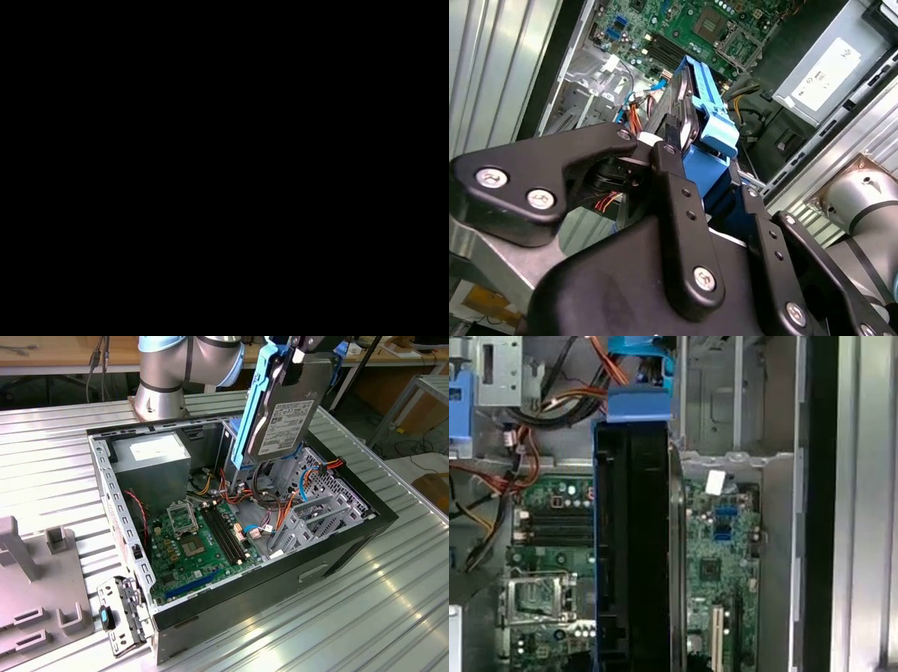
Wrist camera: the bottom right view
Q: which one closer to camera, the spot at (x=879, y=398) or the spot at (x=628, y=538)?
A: spot at (x=628, y=538)
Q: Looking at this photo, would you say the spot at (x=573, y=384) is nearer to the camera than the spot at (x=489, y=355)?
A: nope
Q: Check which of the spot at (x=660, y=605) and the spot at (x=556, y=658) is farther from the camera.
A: spot at (x=556, y=658)
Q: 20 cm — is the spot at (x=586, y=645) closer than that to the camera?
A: nope
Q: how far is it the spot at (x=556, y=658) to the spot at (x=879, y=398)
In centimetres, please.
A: 41.9
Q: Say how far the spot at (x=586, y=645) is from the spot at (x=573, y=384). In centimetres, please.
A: 25.8
